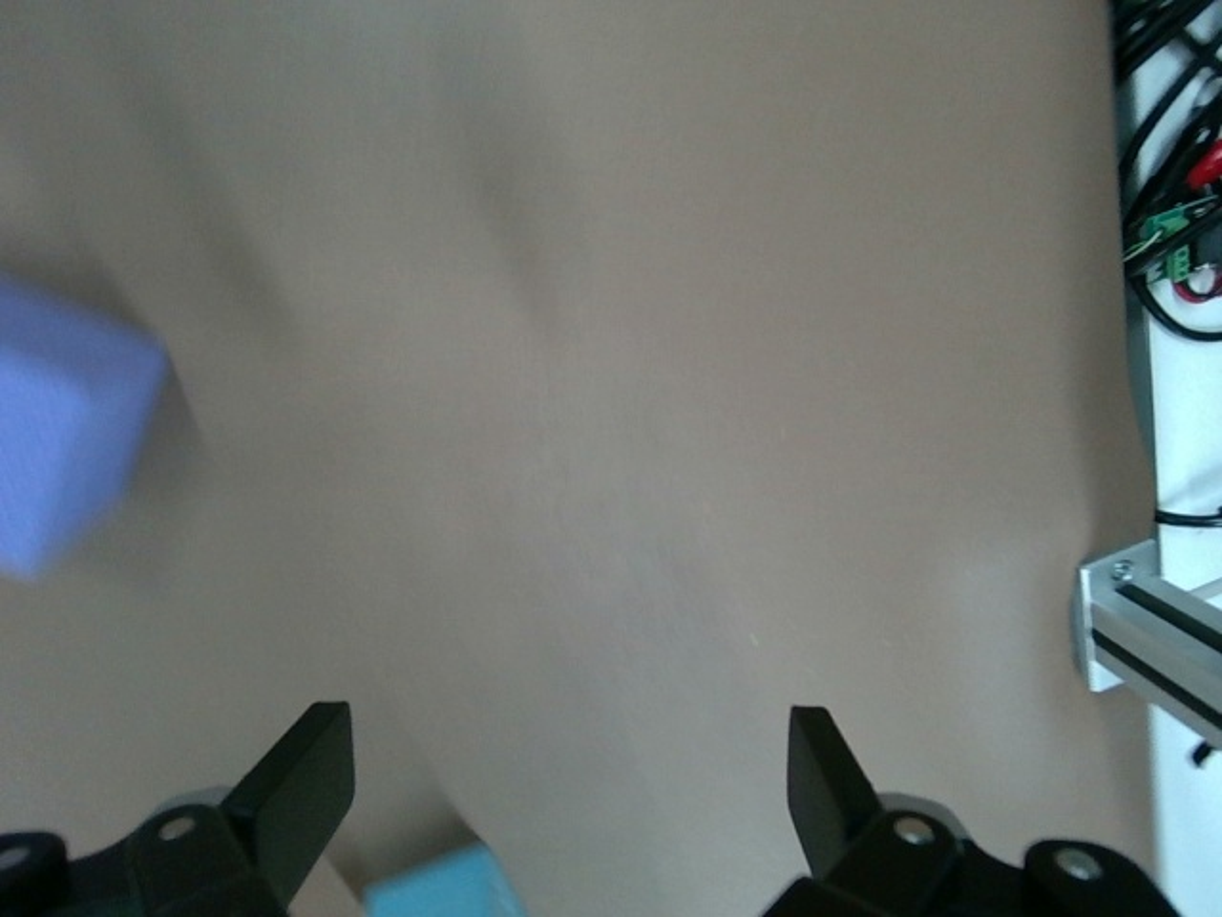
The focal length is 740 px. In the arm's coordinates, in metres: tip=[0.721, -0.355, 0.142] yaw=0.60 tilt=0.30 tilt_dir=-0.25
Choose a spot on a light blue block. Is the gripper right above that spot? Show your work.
Light blue block: pixel (83, 373)
Spot straight below the gripper: (517, 511)
Gap right in the picture ≈ -0.125 m
Gap up in the picture ≈ 0.072 m
Picture right, in the arm's axes = (cos(yaw), sin(yaw)) = (cos(0.60), sin(0.60)) = (0.825, 0.565)
Picture up, in the arm's axes = (-sin(yaw), cos(yaw)) = (-0.565, 0.825)
Move = gap right · picture right + gap up · picture up = -0.125 · (0.825, 0.565) + 0.072 · (-0.565, 0.825) = (-0.144, -0.011) m
Goal = tip + move = (0.721, -0.355) + (-0.144, -0.011) = (0.577, -0.366) m
Distance to move = √((-0.144)² + (-0.011)²) = 0.144 m
Lined up (within 0.02 m)? 0.144 ≥ 0.02, so no
